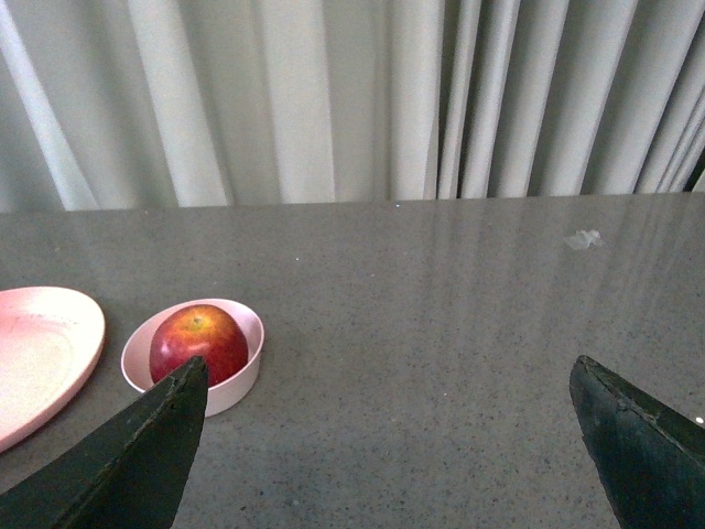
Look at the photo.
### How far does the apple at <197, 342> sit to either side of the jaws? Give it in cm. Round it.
13 cm to the left

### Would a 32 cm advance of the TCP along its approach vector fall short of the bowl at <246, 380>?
no

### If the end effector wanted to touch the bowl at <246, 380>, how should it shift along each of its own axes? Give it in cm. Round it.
10 cm to the left; 20 cm down; 20 cm forward

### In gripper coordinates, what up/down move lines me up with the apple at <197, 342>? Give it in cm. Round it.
15 cm down

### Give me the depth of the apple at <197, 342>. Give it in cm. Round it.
34 cm

